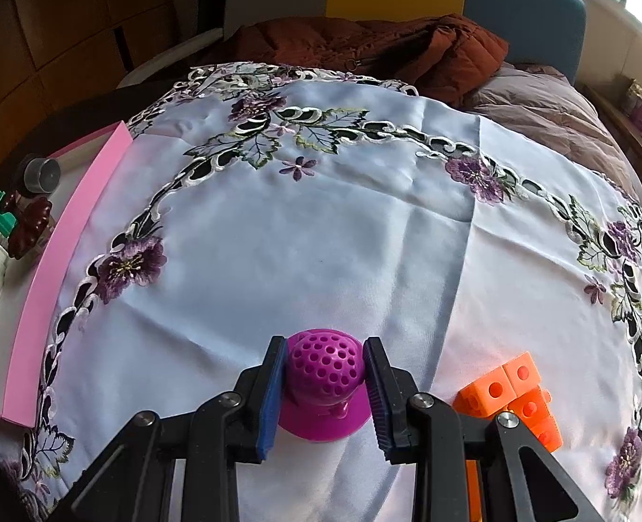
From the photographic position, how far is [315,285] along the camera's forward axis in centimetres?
15.9

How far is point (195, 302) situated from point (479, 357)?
0.528 feet

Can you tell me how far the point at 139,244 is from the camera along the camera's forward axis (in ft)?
0.564

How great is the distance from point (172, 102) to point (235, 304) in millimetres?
318

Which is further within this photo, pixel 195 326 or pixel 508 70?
pixel 508 70

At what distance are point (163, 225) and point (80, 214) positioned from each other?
0.301ft

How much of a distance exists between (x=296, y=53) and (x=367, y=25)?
0.227 metres

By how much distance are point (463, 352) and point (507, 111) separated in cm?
43.1

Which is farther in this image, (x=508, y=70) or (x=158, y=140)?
(x=508, y=70)

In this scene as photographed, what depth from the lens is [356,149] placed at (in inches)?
8.95

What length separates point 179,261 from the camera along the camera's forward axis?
165 mm

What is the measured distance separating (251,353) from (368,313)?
2.53 inches

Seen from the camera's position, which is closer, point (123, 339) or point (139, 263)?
point (123, 339)

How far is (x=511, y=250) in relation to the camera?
175mm

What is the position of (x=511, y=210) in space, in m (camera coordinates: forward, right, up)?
(0.197, 0.155, 0.043)

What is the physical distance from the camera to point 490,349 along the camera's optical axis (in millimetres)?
139

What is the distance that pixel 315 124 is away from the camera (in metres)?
0.248

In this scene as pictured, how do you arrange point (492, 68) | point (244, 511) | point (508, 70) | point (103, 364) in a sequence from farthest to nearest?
point (508, 70) > point (492, 68) > point (103, 364) > point (244, 511)

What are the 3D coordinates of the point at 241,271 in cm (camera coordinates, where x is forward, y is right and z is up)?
(16.3, -4.6, -0.6)

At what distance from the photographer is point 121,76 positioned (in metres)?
0.817

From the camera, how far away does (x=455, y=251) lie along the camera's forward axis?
174 millimetres

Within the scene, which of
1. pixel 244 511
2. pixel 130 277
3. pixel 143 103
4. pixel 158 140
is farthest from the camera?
pixel 143 103

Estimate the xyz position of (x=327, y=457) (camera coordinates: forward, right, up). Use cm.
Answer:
(11.0, 0.3, -8.9)
